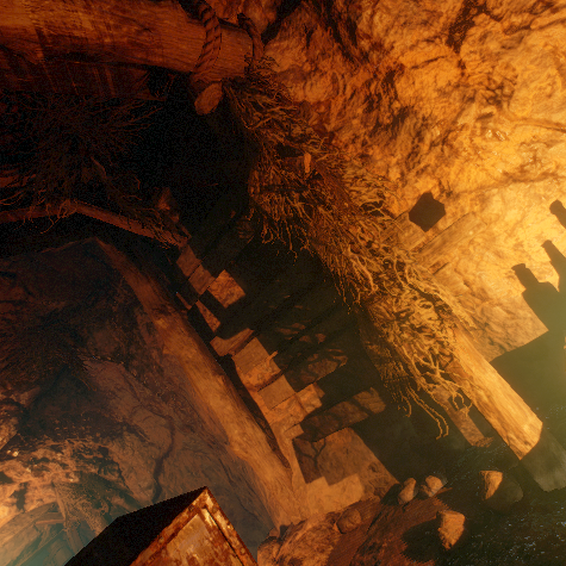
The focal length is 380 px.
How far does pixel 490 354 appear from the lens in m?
3.47

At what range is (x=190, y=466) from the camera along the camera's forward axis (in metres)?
6.98

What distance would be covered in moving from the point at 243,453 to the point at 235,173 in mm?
3018

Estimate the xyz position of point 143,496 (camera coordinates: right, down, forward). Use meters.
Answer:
(-2.68, 4.10, 7.71)

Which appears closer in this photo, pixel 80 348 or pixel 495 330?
pixel 495 330

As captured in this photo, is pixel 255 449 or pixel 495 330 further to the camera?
pixel 255 449

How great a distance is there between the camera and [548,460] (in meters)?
2.55

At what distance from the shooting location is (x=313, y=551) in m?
3.65

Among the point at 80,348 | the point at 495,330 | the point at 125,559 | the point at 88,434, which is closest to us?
the point at 125,559

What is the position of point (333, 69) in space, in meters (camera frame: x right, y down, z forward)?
(0.39, -1.66, 2.85)

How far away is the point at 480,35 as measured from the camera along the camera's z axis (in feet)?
7.79

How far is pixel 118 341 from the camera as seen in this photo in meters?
6.23

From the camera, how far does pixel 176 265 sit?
4513 mm

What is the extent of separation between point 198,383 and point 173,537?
8.85 ft

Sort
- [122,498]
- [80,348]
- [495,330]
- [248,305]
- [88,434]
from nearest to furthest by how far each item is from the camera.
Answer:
[495,330] < [248,305] < [80,348] < [88,434] < [122,498]

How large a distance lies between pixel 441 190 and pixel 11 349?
567 centimetres

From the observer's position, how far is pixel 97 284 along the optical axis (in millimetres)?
6069

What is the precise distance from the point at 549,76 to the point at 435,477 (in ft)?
10.6

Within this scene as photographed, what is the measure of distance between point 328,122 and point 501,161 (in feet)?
4.31

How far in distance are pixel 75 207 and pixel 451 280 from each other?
356 centimetres

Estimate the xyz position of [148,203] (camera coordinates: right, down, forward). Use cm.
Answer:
(-129, -78, 367)

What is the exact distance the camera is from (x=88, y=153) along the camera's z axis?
339 centimetres

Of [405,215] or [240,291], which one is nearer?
[405,215]
